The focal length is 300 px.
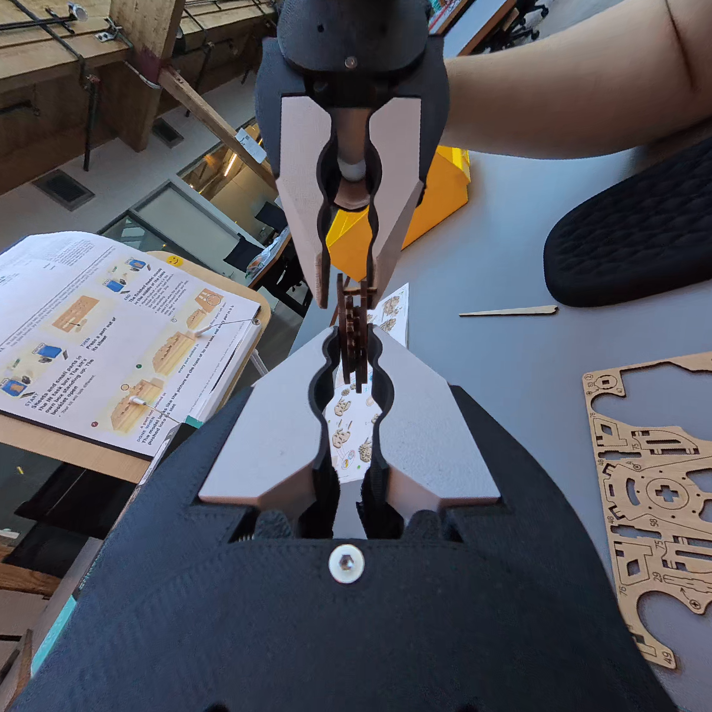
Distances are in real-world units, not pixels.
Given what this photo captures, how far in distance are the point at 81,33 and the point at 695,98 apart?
5.161m

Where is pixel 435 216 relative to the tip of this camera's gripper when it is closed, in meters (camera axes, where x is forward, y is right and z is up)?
(0.361, 0.137, 0.226)

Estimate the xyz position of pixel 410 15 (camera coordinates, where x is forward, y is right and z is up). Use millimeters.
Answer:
(142, 26, 161)

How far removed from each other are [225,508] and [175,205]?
5.881m

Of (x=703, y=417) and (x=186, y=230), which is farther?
(x=186, y=230)

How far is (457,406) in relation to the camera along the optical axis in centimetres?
8.7

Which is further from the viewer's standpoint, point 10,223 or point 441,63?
point 10,223

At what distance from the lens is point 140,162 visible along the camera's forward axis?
4373 mm

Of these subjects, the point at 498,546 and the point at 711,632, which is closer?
the point at 498,546

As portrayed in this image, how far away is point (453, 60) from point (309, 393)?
279 mm

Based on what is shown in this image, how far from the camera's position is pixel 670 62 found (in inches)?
8.42

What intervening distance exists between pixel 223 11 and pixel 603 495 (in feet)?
23.877

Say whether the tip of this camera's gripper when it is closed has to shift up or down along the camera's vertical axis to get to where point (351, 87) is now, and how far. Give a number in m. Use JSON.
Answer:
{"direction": "up", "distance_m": 0.120}

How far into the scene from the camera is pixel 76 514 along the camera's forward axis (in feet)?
3.028

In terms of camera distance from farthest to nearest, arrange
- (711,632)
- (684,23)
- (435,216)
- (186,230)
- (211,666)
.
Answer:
(186,230)
(435,216)
(684,23)
(711,632)
(211,666)

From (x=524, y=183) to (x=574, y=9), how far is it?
3769 millimetres

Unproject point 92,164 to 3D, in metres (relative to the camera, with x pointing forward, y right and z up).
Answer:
(3.951, -3.490, 2.533)

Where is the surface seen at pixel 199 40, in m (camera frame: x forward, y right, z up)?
(4.207, -2.207, 4.442)

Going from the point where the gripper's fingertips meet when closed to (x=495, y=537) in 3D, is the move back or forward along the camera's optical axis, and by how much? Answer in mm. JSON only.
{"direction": "back", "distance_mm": 96}

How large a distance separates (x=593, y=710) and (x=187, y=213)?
19.366 ft

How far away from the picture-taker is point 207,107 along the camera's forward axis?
3777 millimetres

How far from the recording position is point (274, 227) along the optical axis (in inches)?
145.72

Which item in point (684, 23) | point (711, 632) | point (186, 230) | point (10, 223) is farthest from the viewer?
point (186, 230)

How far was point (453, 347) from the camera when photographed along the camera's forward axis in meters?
0.329

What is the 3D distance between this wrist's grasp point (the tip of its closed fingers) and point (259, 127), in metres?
0.107

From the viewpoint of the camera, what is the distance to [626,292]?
0.712ft

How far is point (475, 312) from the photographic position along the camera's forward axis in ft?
1.095
